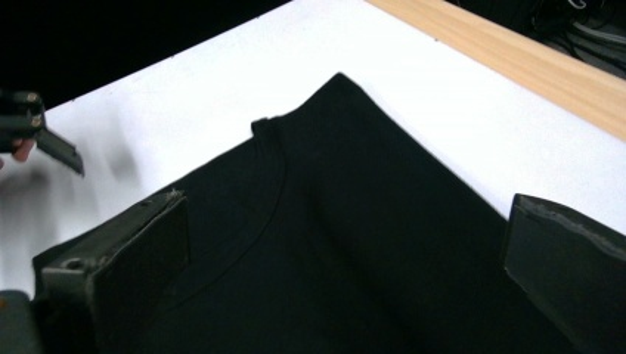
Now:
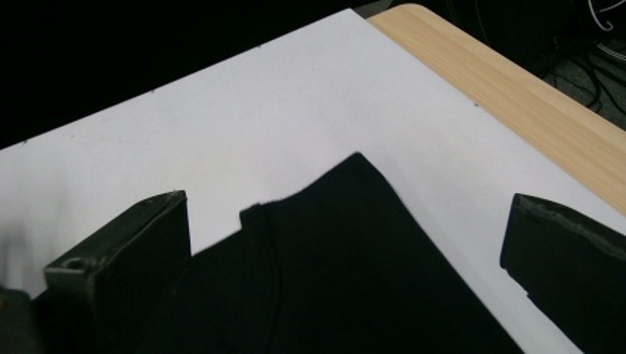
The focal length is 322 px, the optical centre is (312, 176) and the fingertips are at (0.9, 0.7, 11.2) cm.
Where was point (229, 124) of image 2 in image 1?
[238, 73]
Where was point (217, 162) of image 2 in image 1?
[230, 100]
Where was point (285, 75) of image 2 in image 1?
[281, 35]
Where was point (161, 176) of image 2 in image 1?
[186, 113]
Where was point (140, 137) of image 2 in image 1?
[167, 89]
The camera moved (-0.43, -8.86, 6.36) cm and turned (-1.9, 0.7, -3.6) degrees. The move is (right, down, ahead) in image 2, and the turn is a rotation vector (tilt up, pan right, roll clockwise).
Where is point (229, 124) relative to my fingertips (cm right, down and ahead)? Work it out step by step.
In image 1: (238, 73)
Lens distortion: small
With the camera's turn undone = (238, 73) rotated by (1.9, -0.7, 3.6) degrees = (240, 56)
Parallax in y = 56 - 124 = -68 px
Pixels from centre = 56 - 176 = -120 px
Depth = (focal length * move down - pixels from centre * move ahead) / parallax = (322 * (-8.86) - (-120) * 6.36) / (-68) = (-2852.92 - (-763.2)) / (-68) = -2089.72 / (-68) = 30.7 cm
Right of the camera = (x - centre x) * depth / focal length = (229 - 312) * 30.7 / 322 = -7.9 cm
Down from the camera = (y - centre y) * depth / focal length = (124 - 176) * 30.7 / 322 = -5.0 cm
From the fingertips = (right, down, depth) - fingertips = (-7.9, -5.0, 30.7) - (0.9, 0.7, 11.2) = (-8.8, -5.7, 19.5) cm
Between the fingers? no
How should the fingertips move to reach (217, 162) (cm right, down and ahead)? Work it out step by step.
In image 1: (230, 100)
Lens distortion: small
With the camera's turn undone = (230, 100) rotated by (1.9, -0.7, 3.6) degrees = (230, 83)
Parallax in y = 83 - 162 = -79 px
Pixels from centre = 83 - 176 = -93 px
Depth = (focal length * move down - pixels from centre * move ahead) / parallax = (322 * (-8.86) - (-93) * 6.36) / (-79) = (-2852.92 - (-591.48)) / (-79) = -2261.44 / (-79) = 28.6 cm
Right of the camera = (x - centre x) * depth / focal length = (217 - 312) * 28.6 / 322 = -8.4 cm
Down from the camera = (y - centre y) * depth / focal length = (162 - 176) * 28.6 / 322 = -1.2 cm
From the fingertips = (right, down, depth) - fingertips = (-8.4, -1.2, 28.6) - (0.9, 0.7, 11.2) = (-9.3, -1.9, 17.4) cm
Between the fingers? no
